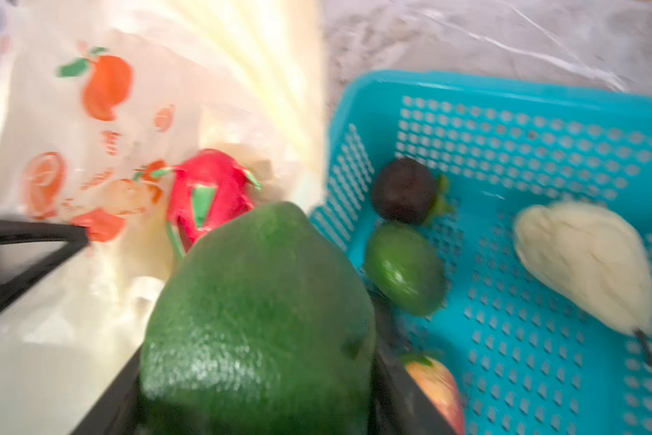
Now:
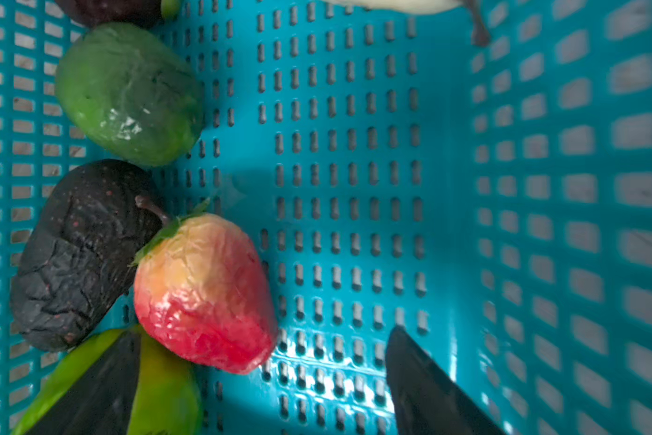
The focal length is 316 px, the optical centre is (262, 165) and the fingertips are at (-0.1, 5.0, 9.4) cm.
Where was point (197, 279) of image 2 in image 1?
[444, 401]
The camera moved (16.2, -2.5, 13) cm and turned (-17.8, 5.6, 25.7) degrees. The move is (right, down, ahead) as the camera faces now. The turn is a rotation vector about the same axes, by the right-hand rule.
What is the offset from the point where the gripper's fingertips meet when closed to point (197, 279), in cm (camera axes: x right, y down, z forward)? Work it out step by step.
Same point in image 1: (444, 401)
Lens distortion: small
Corrected for the turn = (444, 401) rotated by (17.8, -5.6, -25.7) degrees = (437, 194)
Shift in x = 437 − 197 = 240 px
Pixels from centre = 437 − 262 = 175 px
Depth = (focal length × move right − pixels from centre × move ahead) ÷ shift = (316 × 16.2 − 175 × 13) ÷ 240 = (5119.2 − 2275) ÷ 240 = 2844.2 ÷ 240 = 11.9 cm
Right of the camera ≈ -2.5 cm
Down from the camera ≈ 4.0 cm
From the fingertips = (right, down, depth) − fingertips = (-2.5, 4.0, 11.9) − (-0.1, 5.0, 9.4) = (-2.4, -1.0, 2.5) cm
Would closing now pinch that exact spot? no
